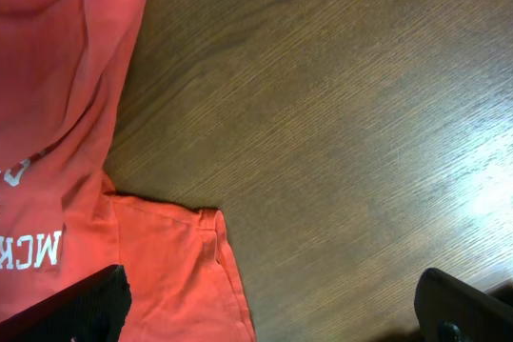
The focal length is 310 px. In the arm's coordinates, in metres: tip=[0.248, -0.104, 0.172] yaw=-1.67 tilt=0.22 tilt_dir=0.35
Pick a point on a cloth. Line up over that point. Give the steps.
Cloth: pixel (56, 228)
Spot straight below the gripper: (293, 161)
Gap right in the picture ~ -0.218 m
Gap up in the picture ~ -0.064 m
Picture right, in the arm's axes = (cos(yaw), sin(yaw)) = (cos(-1.67), sin(-1.67)) = (-0.099, -0.995)
Picture up, in the arm's axes = (-sin(yaw), cos(yaw)) = (0.995, -0.099)
Move = gap right * picture right + gap up * picture up = -0.218 * (-0.099, -0.995) + (-0.064) * (0.995, -0.099) = (-0.042, 0.223) m
Goal = tip + move = (0.248, -0.104) + (-0.042, 0.223) = (0.206, 0.119) m
Distance to move = sqrt((-0.042)**2 + 0.223**2) = 0.227 m
Already lined up (within 0.02 m)? 0.227 >= 0.02, so no
